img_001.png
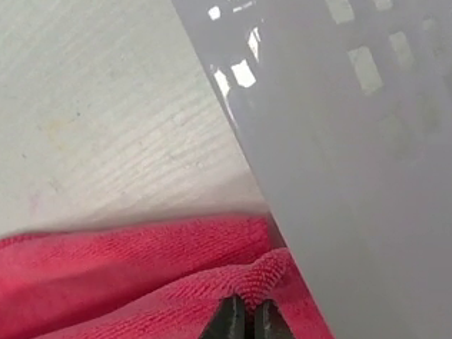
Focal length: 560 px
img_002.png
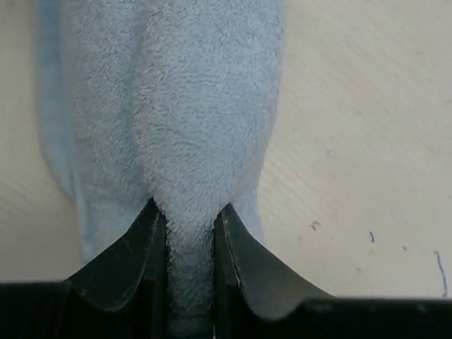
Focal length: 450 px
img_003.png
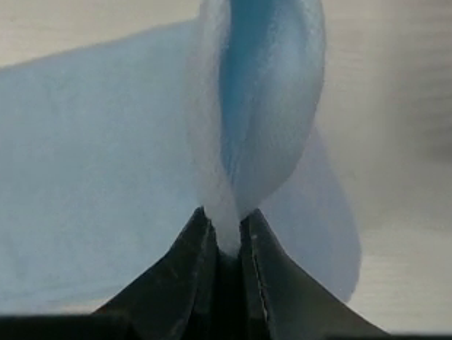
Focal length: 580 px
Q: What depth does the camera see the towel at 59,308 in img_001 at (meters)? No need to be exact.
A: 0.25
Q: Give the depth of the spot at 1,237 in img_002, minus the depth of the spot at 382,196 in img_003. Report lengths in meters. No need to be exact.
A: -0.21
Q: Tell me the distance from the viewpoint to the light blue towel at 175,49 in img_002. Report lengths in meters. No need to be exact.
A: 0.14
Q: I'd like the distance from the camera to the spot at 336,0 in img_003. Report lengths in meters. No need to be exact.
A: 0.37
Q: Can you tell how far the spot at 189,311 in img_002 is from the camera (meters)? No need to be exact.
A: 0.12
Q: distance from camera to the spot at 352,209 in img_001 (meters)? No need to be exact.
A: 0.19
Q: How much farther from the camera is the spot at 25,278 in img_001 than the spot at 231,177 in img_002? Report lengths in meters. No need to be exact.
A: 0.12
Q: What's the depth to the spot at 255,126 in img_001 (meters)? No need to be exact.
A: 0.19
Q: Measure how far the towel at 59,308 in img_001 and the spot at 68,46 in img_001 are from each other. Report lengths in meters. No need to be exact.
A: 0.11
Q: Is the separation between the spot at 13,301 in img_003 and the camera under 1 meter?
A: Yes
